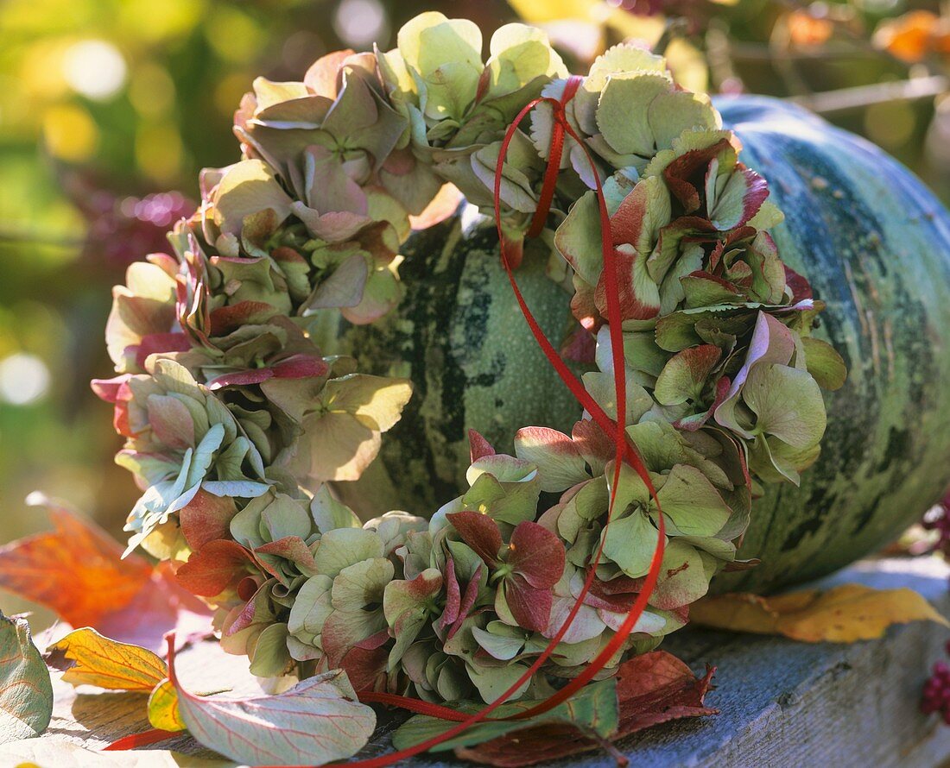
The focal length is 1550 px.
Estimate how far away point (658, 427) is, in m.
0.507
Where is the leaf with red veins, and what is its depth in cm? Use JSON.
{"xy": [281, 721], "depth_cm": 48.8}
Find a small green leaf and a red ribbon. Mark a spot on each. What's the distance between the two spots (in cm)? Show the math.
Small green leaf: pixel (571, 712), depth ≈ 49.1 cm
Red ribbon: pixel (592, 409), depth ≈ 50.5 cm
Offset across the image ≈ 9.6 cm
Depth offset = 50.5 - 49.1 = 1.4 cm
Straight-line distance = √(offset across the image² + depth offset²) = √(9.6² + 1.4²) = 9.7 cm
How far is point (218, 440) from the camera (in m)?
0.533
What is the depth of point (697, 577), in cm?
51.1
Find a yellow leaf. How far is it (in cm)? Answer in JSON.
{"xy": [105, 663], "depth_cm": 53.6}
